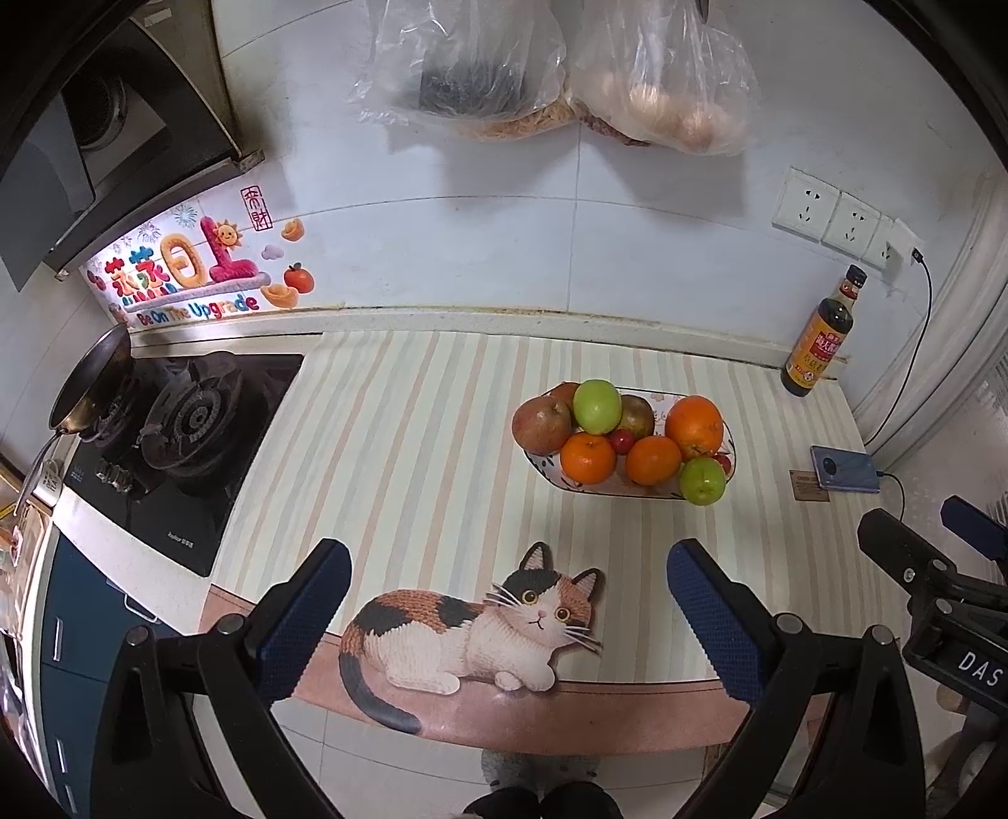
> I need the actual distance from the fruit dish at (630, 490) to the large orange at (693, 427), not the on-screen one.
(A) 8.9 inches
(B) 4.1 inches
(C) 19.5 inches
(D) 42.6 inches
B
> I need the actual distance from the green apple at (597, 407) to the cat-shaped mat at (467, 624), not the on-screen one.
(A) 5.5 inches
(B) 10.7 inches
B
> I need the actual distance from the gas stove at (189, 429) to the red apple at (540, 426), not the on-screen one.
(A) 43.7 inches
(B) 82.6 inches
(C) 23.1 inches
C
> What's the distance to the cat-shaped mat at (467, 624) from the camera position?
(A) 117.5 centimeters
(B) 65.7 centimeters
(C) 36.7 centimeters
C
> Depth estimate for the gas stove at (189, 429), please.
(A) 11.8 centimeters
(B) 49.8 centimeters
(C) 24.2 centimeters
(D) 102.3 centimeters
B
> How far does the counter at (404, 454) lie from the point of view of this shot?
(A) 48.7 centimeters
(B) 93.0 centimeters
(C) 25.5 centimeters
A
